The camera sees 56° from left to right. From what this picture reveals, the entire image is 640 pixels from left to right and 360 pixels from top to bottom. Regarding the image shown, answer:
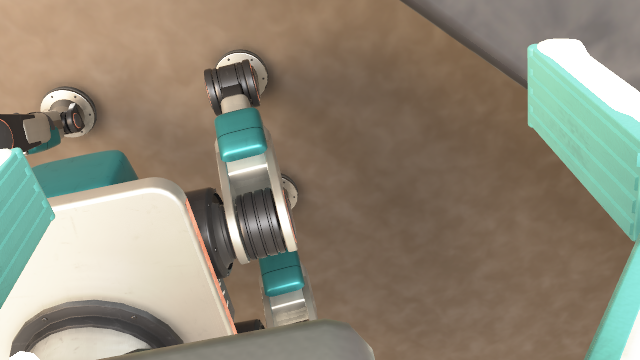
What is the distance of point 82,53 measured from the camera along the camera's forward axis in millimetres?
1067

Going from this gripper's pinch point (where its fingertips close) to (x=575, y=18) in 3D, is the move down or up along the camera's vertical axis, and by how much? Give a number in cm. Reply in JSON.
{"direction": "up", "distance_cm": 7.4}

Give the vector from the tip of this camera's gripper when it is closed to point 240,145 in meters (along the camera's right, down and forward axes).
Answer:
(-0.084, -0.029, 0.557)

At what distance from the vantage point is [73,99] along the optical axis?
3.565 feet

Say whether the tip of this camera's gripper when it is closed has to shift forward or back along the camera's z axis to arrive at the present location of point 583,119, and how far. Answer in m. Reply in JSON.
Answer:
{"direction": "back", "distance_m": 0.034}

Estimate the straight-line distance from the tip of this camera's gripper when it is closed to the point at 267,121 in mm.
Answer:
996

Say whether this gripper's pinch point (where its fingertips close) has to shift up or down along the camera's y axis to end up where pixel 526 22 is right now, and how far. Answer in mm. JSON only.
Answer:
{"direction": "up", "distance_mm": 72}

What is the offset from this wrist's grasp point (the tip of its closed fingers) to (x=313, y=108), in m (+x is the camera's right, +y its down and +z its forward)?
(-0.001, -0.123, 0.979)

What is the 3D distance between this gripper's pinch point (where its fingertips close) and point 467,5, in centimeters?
18.9

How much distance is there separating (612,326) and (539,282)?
143.8cm

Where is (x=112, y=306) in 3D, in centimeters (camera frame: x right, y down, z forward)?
(-21.8, 13.3, 63.5)

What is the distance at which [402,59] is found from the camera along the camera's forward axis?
1.112m

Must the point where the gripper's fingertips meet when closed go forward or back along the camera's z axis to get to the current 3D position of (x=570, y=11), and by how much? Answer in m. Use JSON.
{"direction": "forward", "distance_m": 0.152}

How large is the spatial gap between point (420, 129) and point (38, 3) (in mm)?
720

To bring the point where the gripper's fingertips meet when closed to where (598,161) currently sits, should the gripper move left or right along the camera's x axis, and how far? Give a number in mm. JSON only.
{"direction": "right", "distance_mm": 73}

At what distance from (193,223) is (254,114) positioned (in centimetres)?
19.8

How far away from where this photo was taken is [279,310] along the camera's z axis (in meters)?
0.852

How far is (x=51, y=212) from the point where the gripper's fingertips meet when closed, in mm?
71

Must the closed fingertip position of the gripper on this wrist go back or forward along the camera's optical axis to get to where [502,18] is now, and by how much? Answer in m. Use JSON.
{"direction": "forward", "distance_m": 0.151}

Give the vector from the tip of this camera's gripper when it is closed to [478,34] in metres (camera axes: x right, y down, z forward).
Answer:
(0.097, -0.066, 0.155)
